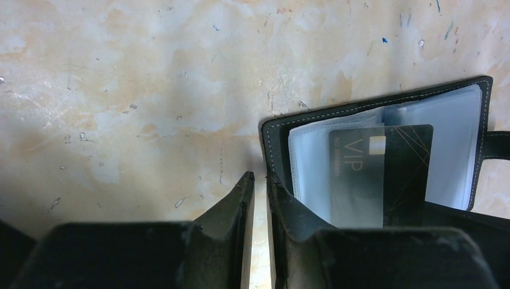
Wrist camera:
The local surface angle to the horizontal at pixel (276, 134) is 6°.
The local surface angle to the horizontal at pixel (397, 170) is 17°.
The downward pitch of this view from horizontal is 69°.
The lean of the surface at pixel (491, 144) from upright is 48°.
